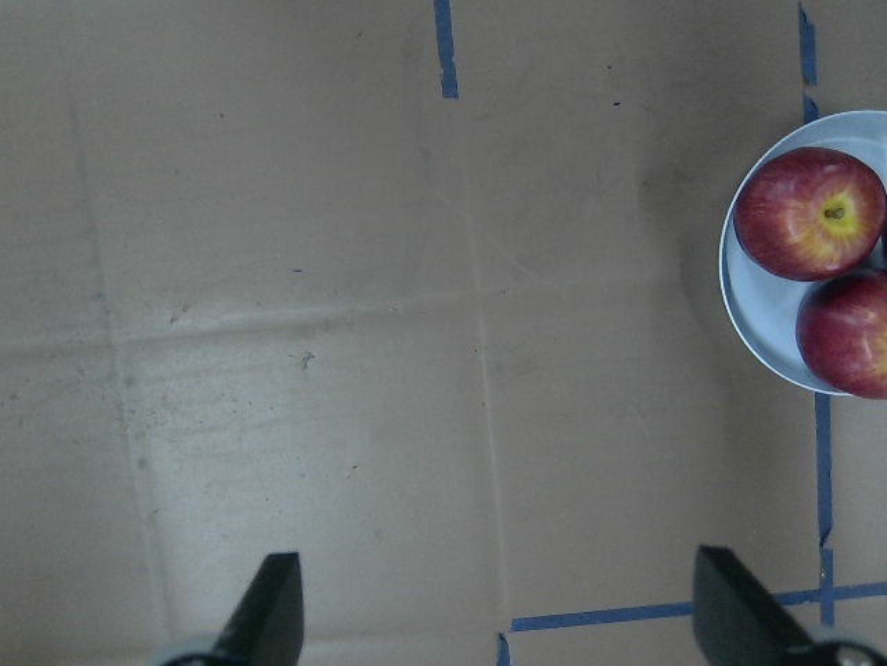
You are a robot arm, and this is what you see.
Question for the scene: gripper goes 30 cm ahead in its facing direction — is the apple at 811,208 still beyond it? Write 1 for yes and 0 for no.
0
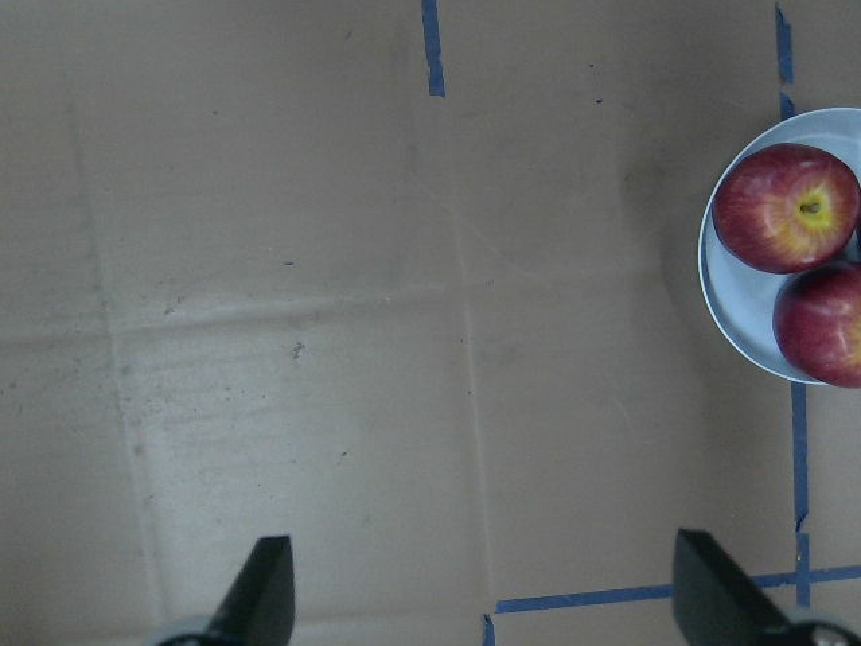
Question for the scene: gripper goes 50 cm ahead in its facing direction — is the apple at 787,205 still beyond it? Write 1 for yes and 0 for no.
0
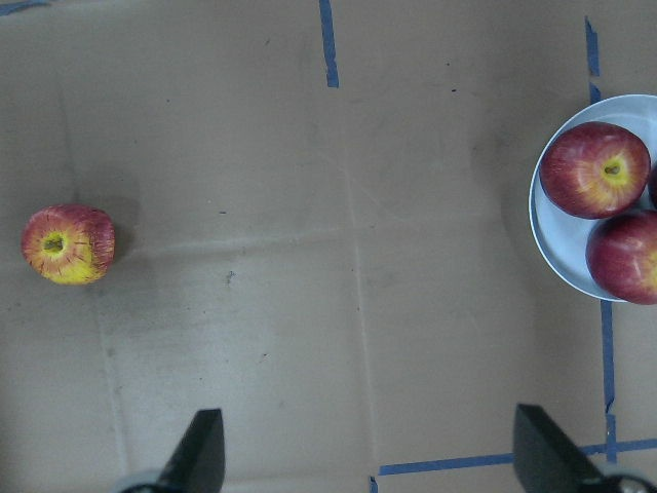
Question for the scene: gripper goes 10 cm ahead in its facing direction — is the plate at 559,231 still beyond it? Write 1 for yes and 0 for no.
1
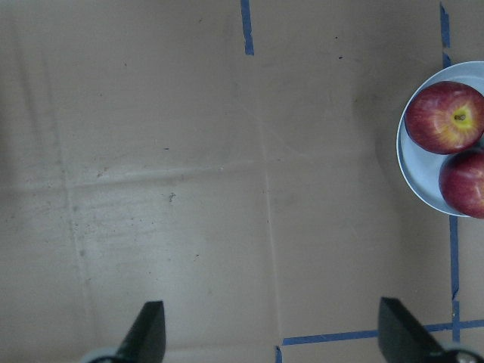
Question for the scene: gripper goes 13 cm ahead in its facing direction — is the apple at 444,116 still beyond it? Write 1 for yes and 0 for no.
1
